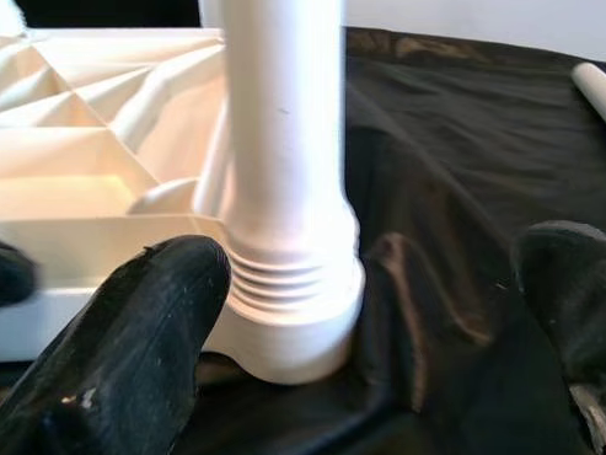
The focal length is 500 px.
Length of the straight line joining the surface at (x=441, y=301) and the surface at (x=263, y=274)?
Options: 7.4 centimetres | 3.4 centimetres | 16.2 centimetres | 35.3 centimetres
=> 7.4 centimetres
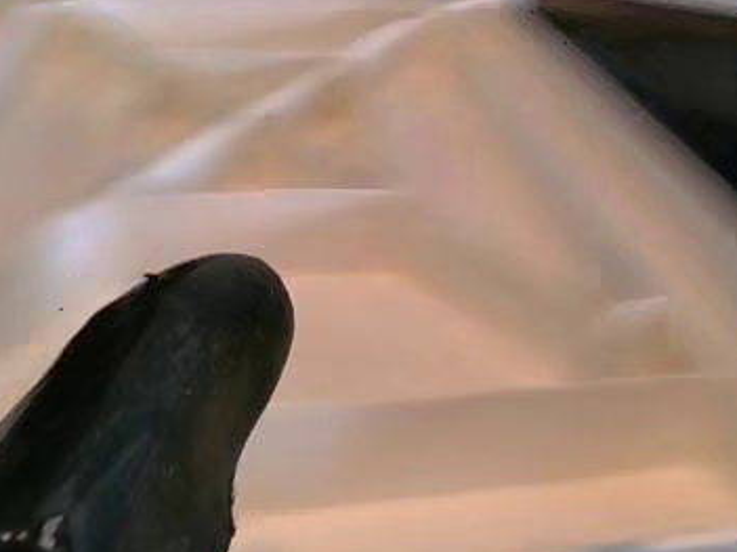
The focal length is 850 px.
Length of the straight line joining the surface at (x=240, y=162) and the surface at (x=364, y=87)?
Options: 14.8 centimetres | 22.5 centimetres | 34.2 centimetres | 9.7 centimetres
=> 9.7 centimetres
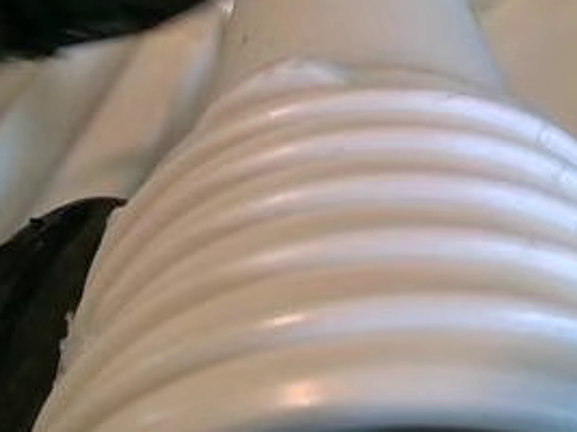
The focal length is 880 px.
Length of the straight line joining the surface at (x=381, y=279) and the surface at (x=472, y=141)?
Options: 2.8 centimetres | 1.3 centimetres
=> 1.3 centimetres
